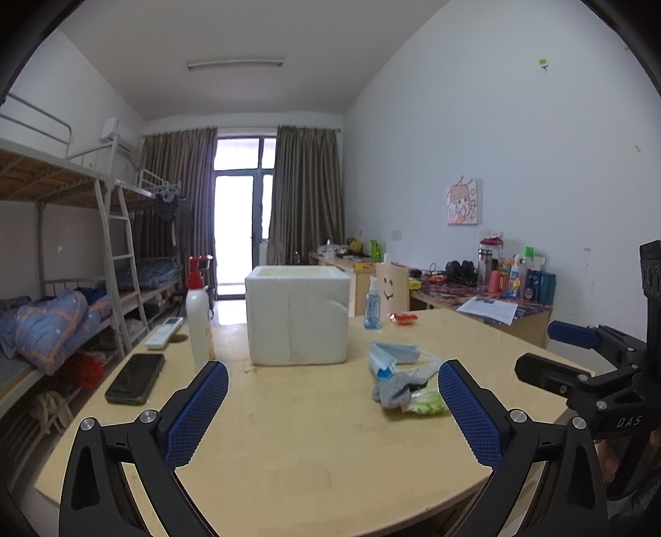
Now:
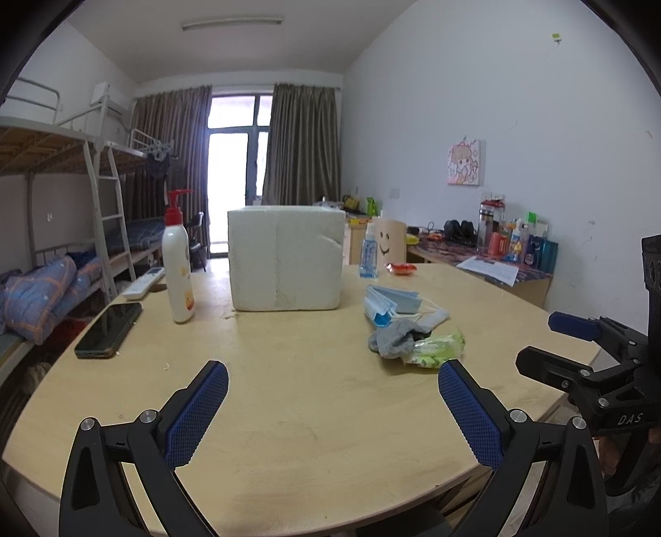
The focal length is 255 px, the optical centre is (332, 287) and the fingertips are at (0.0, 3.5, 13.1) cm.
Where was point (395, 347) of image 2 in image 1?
[394, 399]
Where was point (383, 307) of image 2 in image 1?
[384, 363]
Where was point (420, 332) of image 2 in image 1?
[417, 384]
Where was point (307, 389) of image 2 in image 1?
[319, 435]
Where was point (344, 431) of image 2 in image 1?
[352, 469]
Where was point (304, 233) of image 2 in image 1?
[313, 298]
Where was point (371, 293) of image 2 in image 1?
[374, 349]
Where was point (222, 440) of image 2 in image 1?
[248, 479]
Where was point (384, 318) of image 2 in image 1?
[386, 372]
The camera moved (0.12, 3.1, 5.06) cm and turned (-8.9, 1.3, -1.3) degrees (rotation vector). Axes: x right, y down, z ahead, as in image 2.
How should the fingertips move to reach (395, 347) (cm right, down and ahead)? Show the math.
Same point in image 1: (394, 399)
Lens distortion: too large to triangulate
Estimated depth ≈ 25.7 cm
Right of the camera ≈ 6.6 cm
Down from the camera ≈ 6.2 cm
From the fingertips = (right, down, depth) - fingertips = (6.6, 6.2, 25.7) - (0.0, 3.5, 13.1) = (6.6, 2.7, 12.6) cm
Between the fingers? no
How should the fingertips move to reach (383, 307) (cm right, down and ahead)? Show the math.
Same point in image 1: (384, 363)
Lens distortion: too large to triangulate
Estimated depth ≈ 34.1 cm
Right of the camera = (x - centre x) · depth / focal length = (383 - 332) · 34.1 / 255 = 6.8 cm
Down from the camera = (y - centre y) · depth / focal length = (307 - 287) · 34.1 / 255 = 2.7 cm
From the fingertips = (right, down, depth) - fingertips = (6.8, 2.7, 34.1) - (0.0, 3.5, 13.1) = (6.8, -0.8, 21.0) cm
Between the fingers? no
